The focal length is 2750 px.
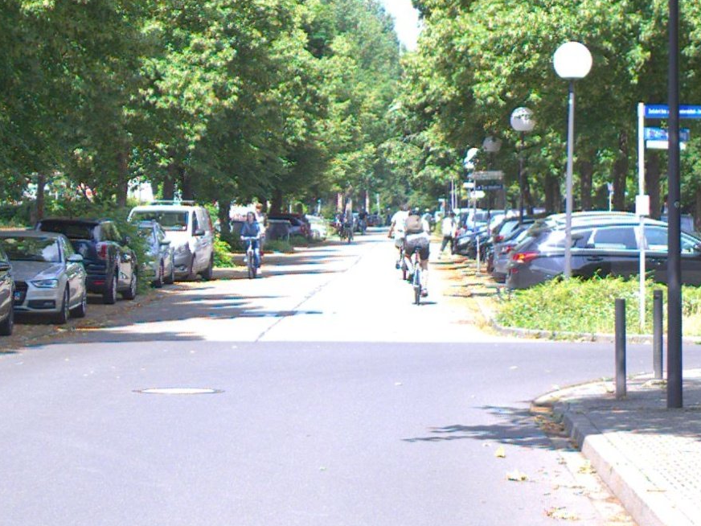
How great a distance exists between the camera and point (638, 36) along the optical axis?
1889 inches

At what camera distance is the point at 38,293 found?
41.9 m

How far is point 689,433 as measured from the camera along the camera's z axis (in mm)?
18141

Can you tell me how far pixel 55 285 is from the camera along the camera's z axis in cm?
4223

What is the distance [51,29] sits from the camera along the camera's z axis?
4763 cm

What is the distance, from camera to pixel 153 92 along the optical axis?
57332 millimetres

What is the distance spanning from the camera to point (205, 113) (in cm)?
7309

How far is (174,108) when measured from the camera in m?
69.7

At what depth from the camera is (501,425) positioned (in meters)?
20.0
